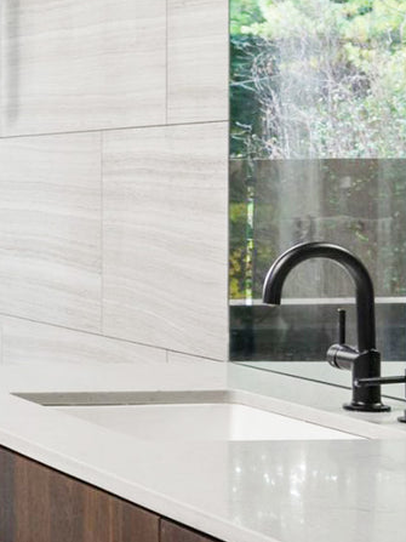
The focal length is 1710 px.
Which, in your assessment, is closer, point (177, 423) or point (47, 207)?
point (177, 423)

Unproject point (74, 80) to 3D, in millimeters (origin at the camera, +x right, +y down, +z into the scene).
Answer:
(-267, -395, 3571)

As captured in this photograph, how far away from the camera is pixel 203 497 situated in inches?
60.9

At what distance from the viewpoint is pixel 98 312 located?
347 cm

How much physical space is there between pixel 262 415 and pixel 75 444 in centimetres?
56

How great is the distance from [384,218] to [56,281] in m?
1.38

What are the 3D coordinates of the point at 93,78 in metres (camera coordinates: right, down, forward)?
(-0.22, -0.39, 3.49)

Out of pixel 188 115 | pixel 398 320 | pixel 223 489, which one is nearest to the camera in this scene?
pixel 223 489

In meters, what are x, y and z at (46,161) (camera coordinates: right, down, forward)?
(-0.34, -0.24, 3.74)

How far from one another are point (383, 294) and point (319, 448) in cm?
58

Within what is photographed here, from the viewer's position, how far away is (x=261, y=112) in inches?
113

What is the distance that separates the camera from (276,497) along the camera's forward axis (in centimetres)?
154

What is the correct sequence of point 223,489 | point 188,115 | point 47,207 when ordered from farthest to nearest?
point 47,207
point 188,115
point 223,489

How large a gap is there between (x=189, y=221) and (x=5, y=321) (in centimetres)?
102

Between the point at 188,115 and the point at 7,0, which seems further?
the point at 7,0

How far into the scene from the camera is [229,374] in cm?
278

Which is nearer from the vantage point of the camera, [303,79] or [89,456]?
[89,456]

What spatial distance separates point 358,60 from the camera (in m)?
2.50

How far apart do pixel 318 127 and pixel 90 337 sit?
100 cm

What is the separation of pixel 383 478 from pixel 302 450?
20 cm

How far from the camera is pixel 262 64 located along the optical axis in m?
2.86

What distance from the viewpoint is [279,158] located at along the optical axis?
9.20ft

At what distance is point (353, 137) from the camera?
8.31ft
